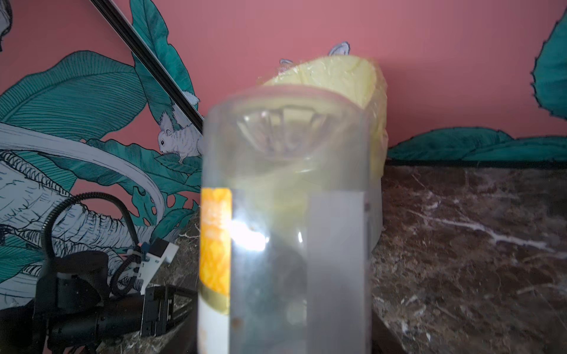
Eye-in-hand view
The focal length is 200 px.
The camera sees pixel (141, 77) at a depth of 65.3 cm.
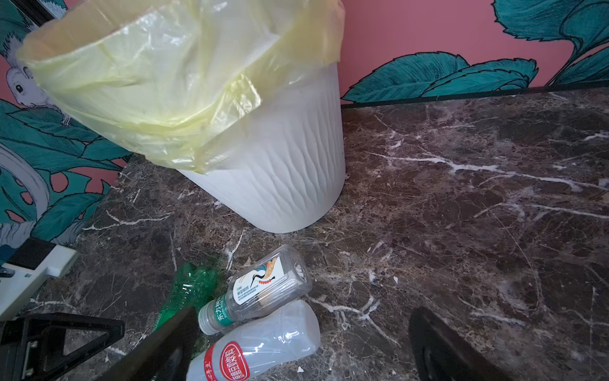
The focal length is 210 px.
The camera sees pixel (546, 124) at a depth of 32.3 cm.
